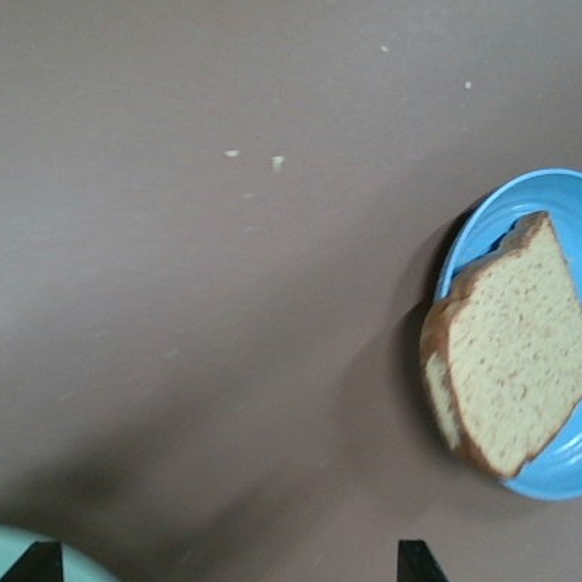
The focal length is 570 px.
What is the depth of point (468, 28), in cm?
34.8
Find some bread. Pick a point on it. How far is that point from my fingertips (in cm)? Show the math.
Where the fingertips would meet: pixel (232, 552), depth ≈ 16.4 cm
Bread: pixel (512, 360), depth ≈ 30.5 cm
Ahead = object depth − fingertip depth = 30.5 − 16.4 = 14.1 cm
Right of the fingertips ≈ 14.2 cm
Down from the fingertips ≈ -5.0 cm
Total distance = √(ahead² + right² + down²) = √(14.1² + 14.2² + (-5.0)²) = 20.6 cm
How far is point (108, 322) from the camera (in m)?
0.26
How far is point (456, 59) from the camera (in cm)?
34.5
